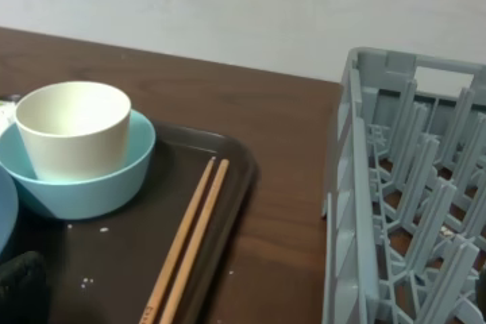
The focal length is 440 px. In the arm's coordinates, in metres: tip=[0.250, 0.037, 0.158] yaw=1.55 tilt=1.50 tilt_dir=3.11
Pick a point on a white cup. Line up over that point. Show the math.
White cup: pixel (74, 114)
Where the gripper would land: below the picture
Offset right in the picture ≈ -0.134 m
Offset up in the picture ≈ 0.228 m
Picture right, in the arm's axes = (cos(yaw), sin(yaw)) = (cos(1.55), sin(1.55)) = (0.021, 1.000)
Picture up, in the arm's axes = (-sin(yaw), cos(yaw)) = (-1.000, 0.021)
Move = offset right * picture right + offset up * picture up = -0.134 * (0.021, 1.000) + 0.228 * (-1.000, 0.021) = (-0.231, -0.129) m
New position = tip + move = (0.250, 0.037) + (-0.231, -0.129) = (0.019, -0.092) m
Length of the move = sqrt((-0.231)^2 + (-0.129)^2) = 0.265 m
Lined up before moving (within 0.02 m)? 0.265 >= 0.02, so no
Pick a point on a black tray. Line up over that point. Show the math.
Black tray: pixel (114, 257)
Where the gripper would land: below the picture
Offset right in the picture ≈ -0.090 m
Offset up in the picture ≈ 0.158 m
Picture right, in the arm's axes = (cos(yaw), sin(yaw)) = (cos(1.55), sin(1.55)) = (0.021, 1.000)
Picture up, in the arm's axes = (-sin(yaw), cos(yaw)) = (-1.000, 0.021)
Move = offset right * picture right + offset up * picture up = -0.090 * (0.021, 1.000) + 0.158 * (-1.000, 0.021) = (-0.160, -0.087) m
New position = tip + move = (0.250, 0.037) + (-0.160, -0.087) = (0.090, -0.050) m
Length of the move = sqrt((-0.160)^2 + (-0.087)^2) = 0.182 m
Lined up before moving (within 0.02 m)? 0.182 >= 0.02, so no
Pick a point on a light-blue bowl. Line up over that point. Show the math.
Light-blue bowl: pixel (68, 201)
Where the gripper would land: below the picture
Offset right in the picture ≈ -0.124 m
Offset up in the picture ≈ 0.173 m
Picture right, in the arm's axes = (cos(yaw), sin(yaw)) = (cos(1.55), sin(1.55)) = (0.021, 1.000)
Picture up, in the arm's axes = (-sin(yaw), cos(yaw)) = (-1.000, 0.021)
Move = offset right * picture right + offset up * picture up = -0.124 * (0.021, 1.000) + 0.173 * (-1.000, 0.021) = (-0.176, -0.120) m
New position = tip + move = (0.250, 0.037) + (-0.176, -0.120) = (0.074, -0.083) m
Length of the move = sqrt((-0.176)^2 + (-0.120)^2) = 0.213 m
Lined up before moving (within 0.02 m)? 0.213 >= 0.02, so no
